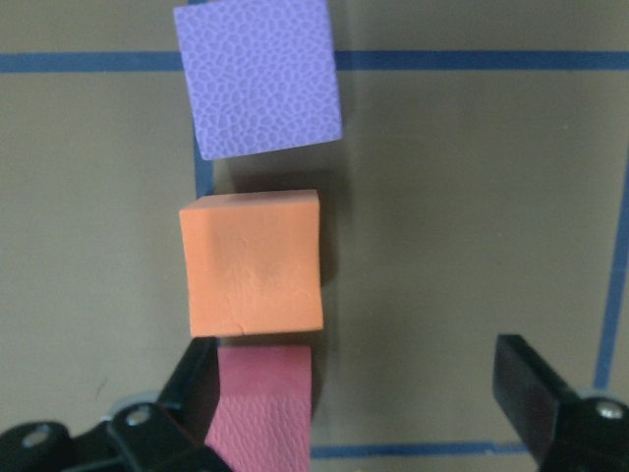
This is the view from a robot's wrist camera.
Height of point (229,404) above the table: 56 millimetres.
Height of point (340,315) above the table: 0 millimetres.
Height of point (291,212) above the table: 56 millimetres.
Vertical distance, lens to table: 253 millimetres.
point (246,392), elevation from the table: 52 millimetres.
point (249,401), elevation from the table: 56 millimetres.
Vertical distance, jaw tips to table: 107 millimetres.
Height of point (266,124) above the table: 63 millimetres.
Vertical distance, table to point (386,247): 0 millimetres.
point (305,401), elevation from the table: 55 millimetres.
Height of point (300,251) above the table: 54 millimetres.
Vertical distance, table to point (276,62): 64 millimetres.
